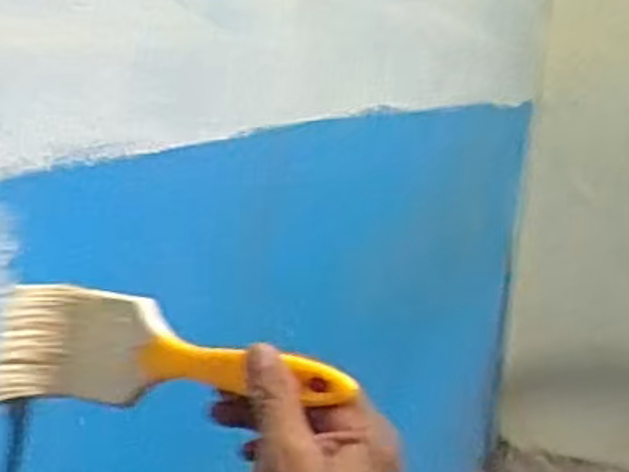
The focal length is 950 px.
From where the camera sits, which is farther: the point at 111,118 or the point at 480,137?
the point at 480,137

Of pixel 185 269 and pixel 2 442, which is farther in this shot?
pixel 185 269

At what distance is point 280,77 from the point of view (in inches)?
33.18

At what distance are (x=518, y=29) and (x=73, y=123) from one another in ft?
4.953

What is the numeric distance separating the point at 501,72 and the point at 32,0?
1471 mm

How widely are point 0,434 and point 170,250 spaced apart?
1.156ft

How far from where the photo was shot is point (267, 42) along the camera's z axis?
796 millimetres

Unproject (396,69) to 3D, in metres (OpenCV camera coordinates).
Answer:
(0.102, -0.211, 1.206)

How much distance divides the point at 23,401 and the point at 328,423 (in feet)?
0.633

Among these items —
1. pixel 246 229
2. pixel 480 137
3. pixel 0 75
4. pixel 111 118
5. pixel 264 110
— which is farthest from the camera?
pixel 480 137

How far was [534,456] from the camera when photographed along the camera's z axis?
2386mm

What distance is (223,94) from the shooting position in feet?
2.383

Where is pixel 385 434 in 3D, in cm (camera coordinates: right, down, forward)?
(3.3, 9.5, 45.8)

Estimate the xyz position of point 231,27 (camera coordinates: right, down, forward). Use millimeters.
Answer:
(-64, -159, 720)

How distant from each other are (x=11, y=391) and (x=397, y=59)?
0.802 meters

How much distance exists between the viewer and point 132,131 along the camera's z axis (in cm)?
61.5

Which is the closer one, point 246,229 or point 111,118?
point 111,118

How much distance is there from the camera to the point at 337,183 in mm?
1105

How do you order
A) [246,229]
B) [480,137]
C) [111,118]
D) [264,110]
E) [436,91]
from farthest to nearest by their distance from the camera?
[480,137], [436,91], [246,229], [264,110], [111,118]

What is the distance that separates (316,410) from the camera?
0.460 m

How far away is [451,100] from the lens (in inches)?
57.64

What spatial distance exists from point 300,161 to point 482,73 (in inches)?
36.18

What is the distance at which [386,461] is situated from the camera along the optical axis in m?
0.453
